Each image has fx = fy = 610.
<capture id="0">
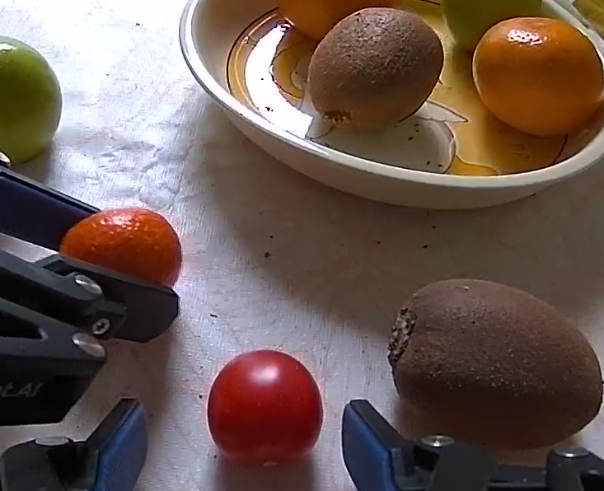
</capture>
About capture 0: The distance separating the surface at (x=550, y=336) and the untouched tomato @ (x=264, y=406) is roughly 8.3 cm.
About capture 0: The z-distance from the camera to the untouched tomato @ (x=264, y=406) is 13.5 cm.
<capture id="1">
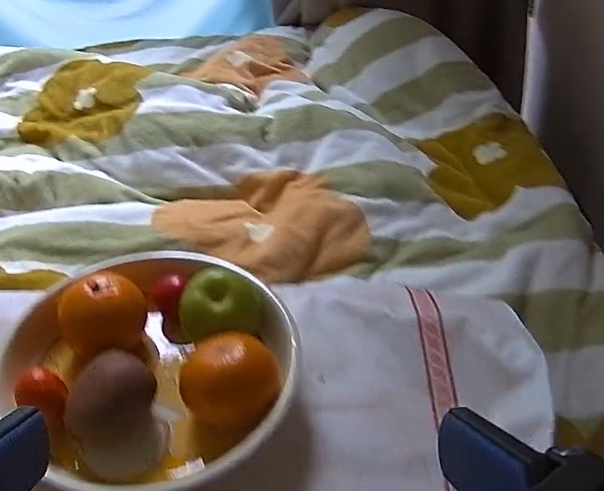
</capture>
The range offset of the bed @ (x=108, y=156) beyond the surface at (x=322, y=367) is 51.9 cm.
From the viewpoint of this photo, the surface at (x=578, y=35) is 110.3 cm away.
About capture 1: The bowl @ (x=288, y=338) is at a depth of 38.0 cm.
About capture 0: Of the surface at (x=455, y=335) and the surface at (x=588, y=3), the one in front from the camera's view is the surface at (x=455, y=335).
